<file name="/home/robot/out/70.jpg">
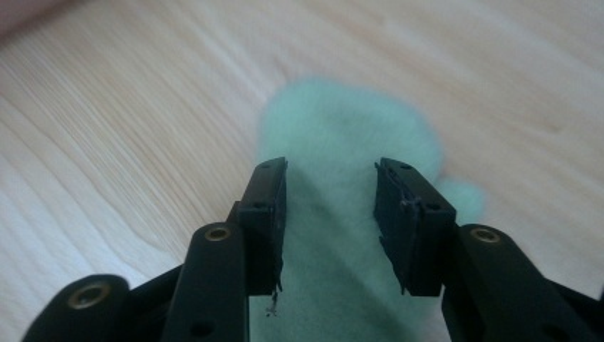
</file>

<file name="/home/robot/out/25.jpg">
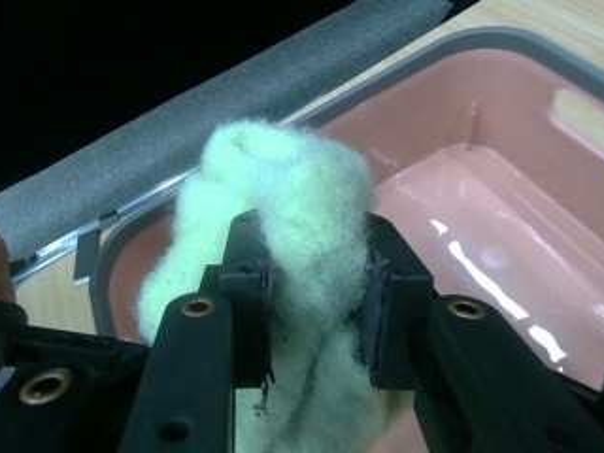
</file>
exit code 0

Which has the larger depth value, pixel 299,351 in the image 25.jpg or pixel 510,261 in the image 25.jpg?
pixel 510,261 in the image 25.jpg
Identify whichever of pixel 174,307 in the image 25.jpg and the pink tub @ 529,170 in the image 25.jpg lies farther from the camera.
pink tub @ 529,170 in the image 25.jpg
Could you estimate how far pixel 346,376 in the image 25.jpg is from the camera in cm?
8.3
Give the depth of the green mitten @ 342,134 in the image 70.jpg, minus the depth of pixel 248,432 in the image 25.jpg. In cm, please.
3.9
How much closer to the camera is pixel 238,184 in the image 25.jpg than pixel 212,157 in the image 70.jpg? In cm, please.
4.2
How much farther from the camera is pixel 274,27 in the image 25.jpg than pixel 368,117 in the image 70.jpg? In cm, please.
106.5
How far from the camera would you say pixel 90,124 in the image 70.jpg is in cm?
13.8
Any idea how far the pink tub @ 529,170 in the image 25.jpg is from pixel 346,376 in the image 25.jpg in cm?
23.7
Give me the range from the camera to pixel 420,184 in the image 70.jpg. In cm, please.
8.4
